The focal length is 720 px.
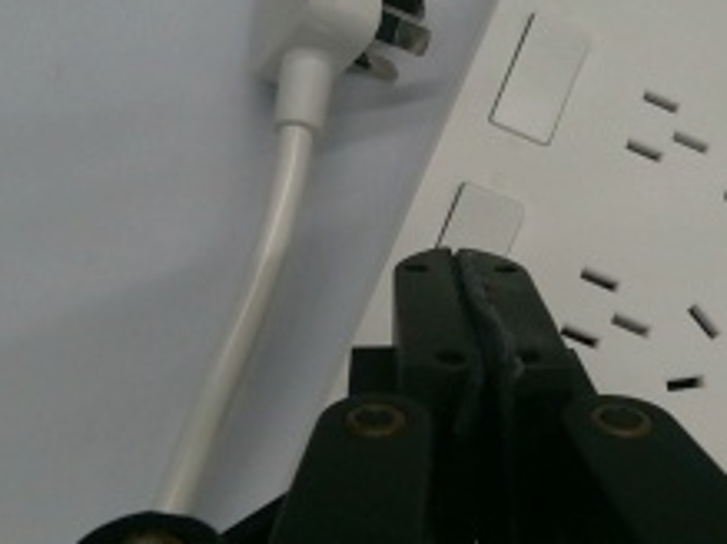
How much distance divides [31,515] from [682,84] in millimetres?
167

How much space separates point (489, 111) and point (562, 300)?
0.043 m

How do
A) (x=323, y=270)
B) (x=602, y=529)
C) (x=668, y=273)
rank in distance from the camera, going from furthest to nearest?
(x=323, y=270), (x=668, y=273), (x=602, y=529)

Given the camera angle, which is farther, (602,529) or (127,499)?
(127,499)

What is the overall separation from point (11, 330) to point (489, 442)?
0.120 metres

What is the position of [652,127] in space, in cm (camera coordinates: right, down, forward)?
(6.3, -3.1, 15.4)

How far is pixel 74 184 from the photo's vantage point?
169 millimetres

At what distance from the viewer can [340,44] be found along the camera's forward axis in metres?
0.153

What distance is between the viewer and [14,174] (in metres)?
0.169

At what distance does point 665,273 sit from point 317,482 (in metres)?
0.107

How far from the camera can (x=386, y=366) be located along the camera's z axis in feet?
0.289

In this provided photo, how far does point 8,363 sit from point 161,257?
0.039 meters

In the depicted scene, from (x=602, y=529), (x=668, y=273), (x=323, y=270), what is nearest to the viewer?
(x=602, y=529)

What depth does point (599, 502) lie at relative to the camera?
65 millimetres

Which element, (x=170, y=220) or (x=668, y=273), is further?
(x=170, y=220)

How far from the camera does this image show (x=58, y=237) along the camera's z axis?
0.544ft

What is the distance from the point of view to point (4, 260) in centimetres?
16.4

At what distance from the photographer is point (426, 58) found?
183mm

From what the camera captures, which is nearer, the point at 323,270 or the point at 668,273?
the point at 668,273

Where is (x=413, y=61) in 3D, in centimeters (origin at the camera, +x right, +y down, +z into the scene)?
(1.3, -5.3, 18.2)

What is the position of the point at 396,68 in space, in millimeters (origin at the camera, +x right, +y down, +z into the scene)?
(9, -51, 181)

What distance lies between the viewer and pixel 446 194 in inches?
5.79

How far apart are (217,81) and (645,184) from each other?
0.335ft
